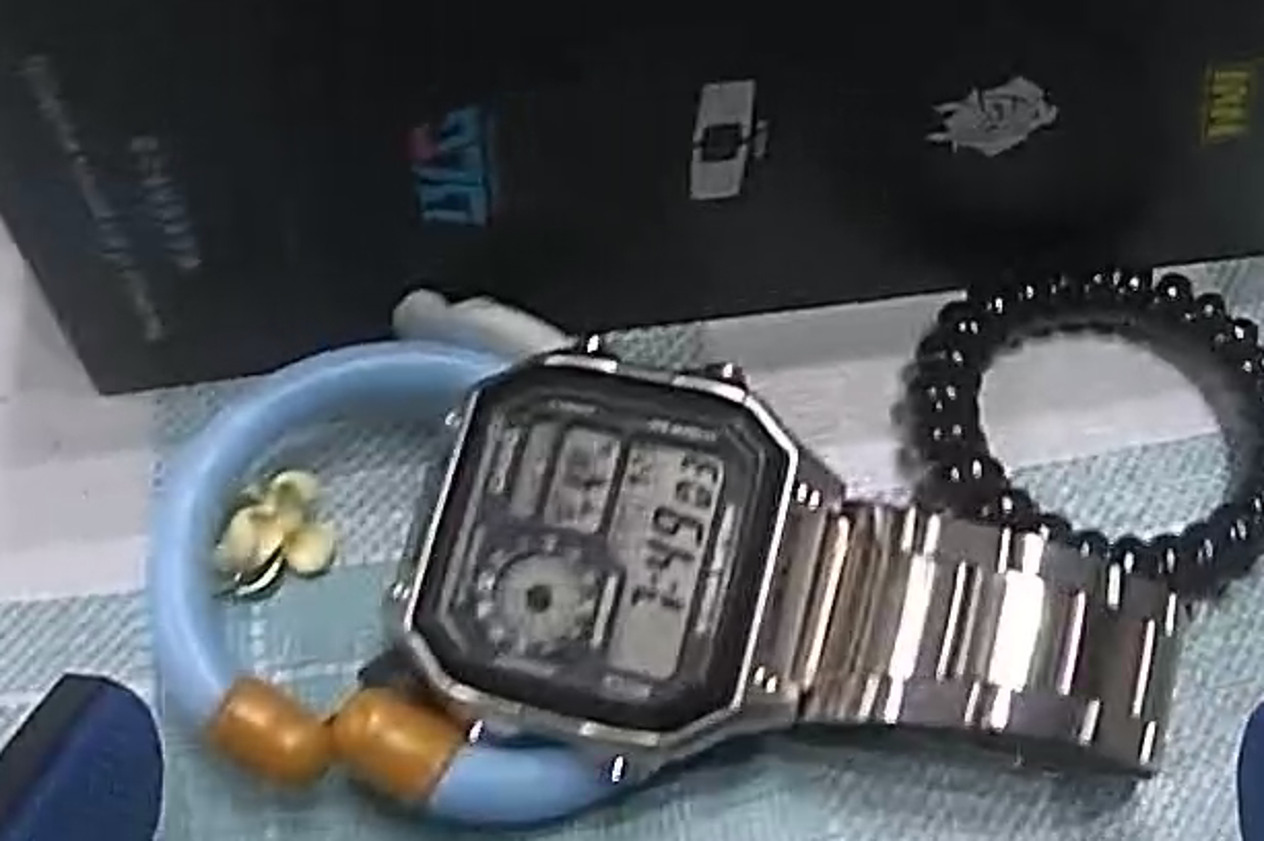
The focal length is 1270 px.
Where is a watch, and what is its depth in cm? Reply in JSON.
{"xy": [642, 574], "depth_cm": 12.3}
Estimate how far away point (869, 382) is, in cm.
16.0
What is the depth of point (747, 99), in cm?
12.9
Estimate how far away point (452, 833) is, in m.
0.126
